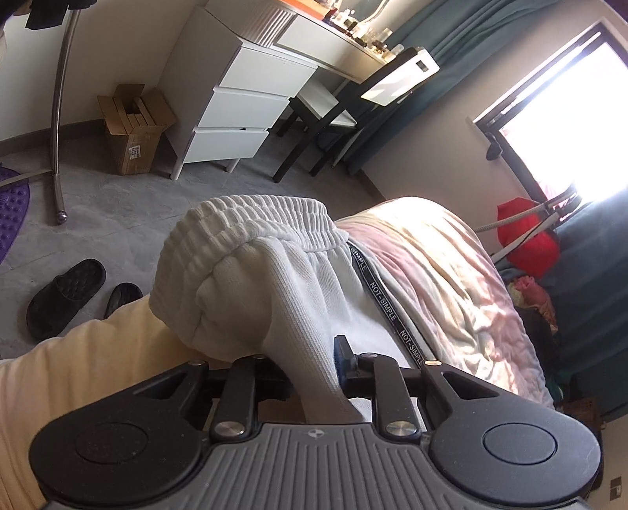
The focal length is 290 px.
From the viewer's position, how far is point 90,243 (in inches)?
27.52

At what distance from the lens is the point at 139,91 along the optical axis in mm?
806

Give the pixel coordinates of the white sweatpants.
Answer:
(275, 283)

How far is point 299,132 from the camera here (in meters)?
1.752

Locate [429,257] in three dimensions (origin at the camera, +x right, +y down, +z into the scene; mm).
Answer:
(189, -29, 466)

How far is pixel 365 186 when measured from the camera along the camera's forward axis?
1.891 m

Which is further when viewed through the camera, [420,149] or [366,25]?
[420,149]

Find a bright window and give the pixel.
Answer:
(573,130)

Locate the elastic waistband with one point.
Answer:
[255,220]

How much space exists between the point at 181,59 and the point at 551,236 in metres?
1.734

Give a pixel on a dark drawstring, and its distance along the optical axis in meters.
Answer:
(383, 302), 0.261 meters

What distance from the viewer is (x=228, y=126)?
907mm

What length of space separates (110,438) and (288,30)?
94.9cm

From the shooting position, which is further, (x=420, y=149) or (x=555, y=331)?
(x=420, y=149)

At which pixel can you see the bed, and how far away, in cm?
(444, 275), 46.7 cm

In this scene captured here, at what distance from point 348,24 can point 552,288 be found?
1.707m

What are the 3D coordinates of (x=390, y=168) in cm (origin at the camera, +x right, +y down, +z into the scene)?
(47.4, -68.3, 177.5)

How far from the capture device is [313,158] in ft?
5.517

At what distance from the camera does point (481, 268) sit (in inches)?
22.90

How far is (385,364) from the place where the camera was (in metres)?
0.097

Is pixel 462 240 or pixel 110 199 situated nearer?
pixel 462 240

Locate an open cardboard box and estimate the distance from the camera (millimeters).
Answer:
(134, 130), 731 millimeters

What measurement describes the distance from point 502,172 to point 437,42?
858mm
